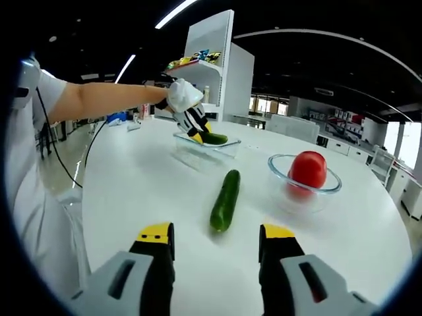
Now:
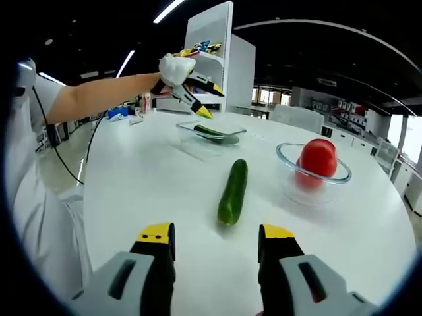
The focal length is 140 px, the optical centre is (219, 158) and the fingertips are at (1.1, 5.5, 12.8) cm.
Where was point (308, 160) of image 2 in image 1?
[298, 172]
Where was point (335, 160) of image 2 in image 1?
[324, 171]
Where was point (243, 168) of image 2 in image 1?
[236, 178]
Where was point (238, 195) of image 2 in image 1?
[229, 204]
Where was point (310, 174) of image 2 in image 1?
[300, 185]
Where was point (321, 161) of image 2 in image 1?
[310, 173]
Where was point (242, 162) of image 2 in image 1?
[235, 172]
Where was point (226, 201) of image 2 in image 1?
[218, 209]
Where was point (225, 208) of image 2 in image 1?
[217, 215]
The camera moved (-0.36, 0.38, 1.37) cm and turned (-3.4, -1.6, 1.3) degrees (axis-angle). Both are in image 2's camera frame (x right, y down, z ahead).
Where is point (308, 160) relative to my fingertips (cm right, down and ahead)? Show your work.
In image 1: (298, 172)
Lens distortion: too large to triangulate
Depth by eye ≈ 18.2 cm
Right of the camera ≈ 13.8 cm
Down from the camera ≈ 0.4 cm
From the fingertips = (right, down, depth) - fingertips = (13.8, 0.4, 18.2) - (1.1, 5.5, 12.8) = (12.7, -5.1, 5.4) cm
Would the fingertips close on that exact spot? no
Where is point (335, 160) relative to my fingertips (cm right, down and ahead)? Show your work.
In image 1: (324, 171)
Lens distortion: too large to triangulate
Depth by eye ≈ 15.8 cm
Right of the camera ≈ 17.8 cm
Down from the camera ≈ 0.3 cm
From the fingertips = (right, down, depth) - fingertips = (17.8, 0.3, 15.8) - (1.1, 5.5, 12.8) = (16.7, -5.2, 3.0) cm
Would the fingertips close on that exact spot? no
